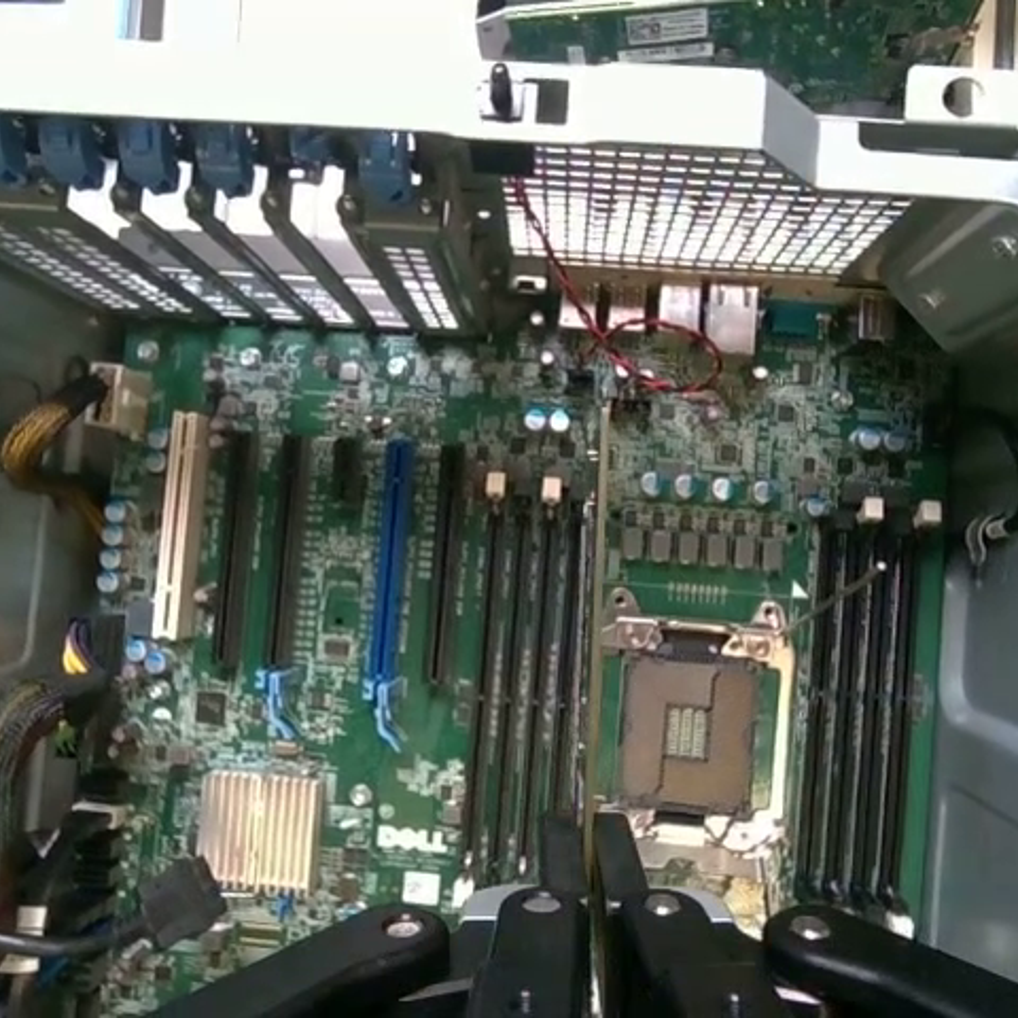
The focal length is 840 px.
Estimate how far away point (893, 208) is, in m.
0.23
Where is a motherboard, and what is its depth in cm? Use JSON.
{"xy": [440, 592], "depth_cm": 31.7}
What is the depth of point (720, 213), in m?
0.24
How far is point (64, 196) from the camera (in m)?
0.22
